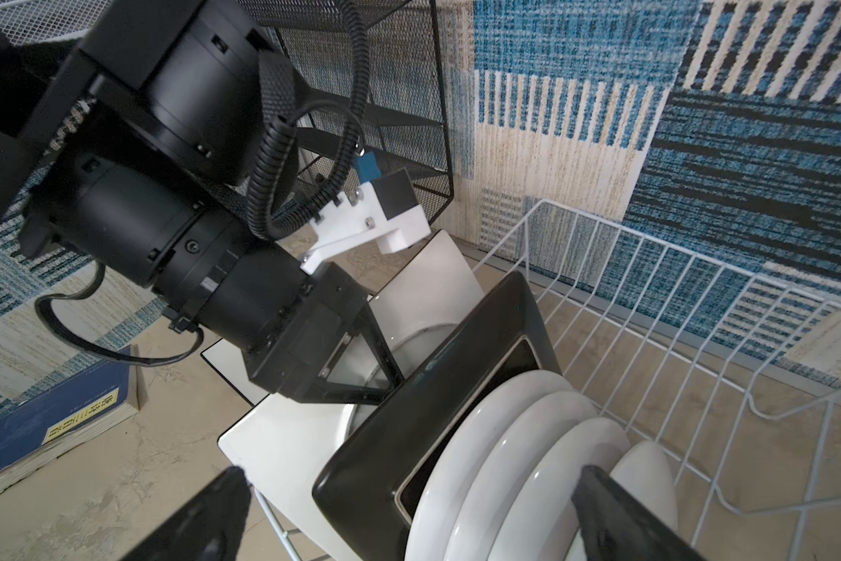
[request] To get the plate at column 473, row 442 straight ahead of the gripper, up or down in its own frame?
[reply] down
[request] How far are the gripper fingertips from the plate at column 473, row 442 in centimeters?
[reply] 12.1 cm
